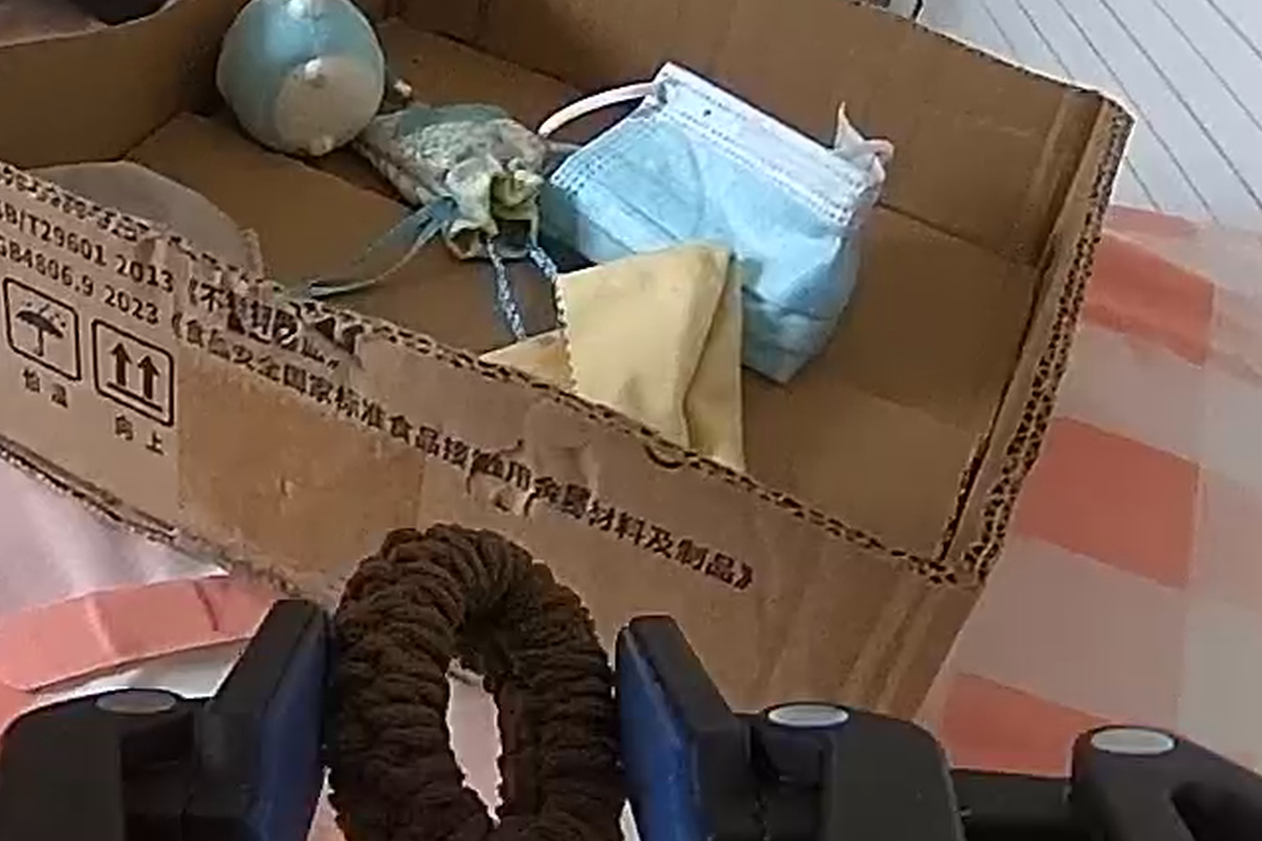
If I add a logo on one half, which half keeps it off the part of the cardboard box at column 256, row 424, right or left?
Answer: Right
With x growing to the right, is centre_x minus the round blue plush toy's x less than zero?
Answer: No
